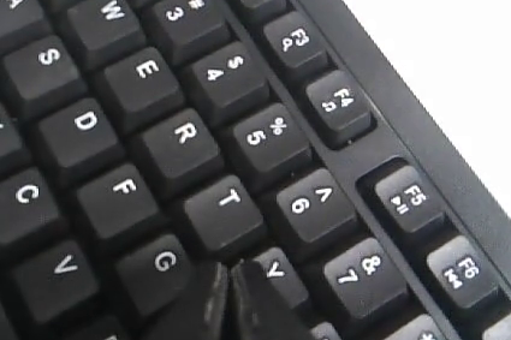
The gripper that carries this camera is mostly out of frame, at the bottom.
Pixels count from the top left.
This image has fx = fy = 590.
Under 1 inch from my fingertips to the keyboard located at (94, 101)?
(1) No (2) Yes
1
